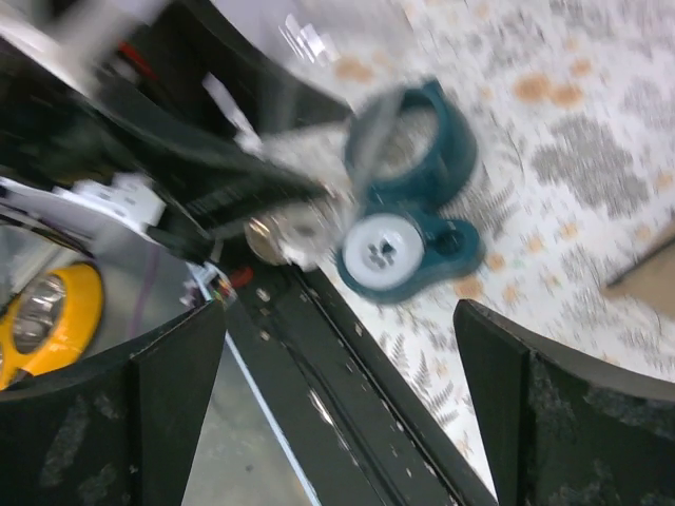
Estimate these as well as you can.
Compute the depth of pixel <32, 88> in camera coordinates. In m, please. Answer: About 0.23 m.
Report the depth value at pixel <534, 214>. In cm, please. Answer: About 44 cm.
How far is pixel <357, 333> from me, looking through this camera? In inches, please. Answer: About 19 in.
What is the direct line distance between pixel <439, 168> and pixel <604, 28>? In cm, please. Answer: About 26 cm.
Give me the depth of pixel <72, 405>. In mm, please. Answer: About 67 mm.
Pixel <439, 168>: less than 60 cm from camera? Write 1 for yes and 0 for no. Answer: 1
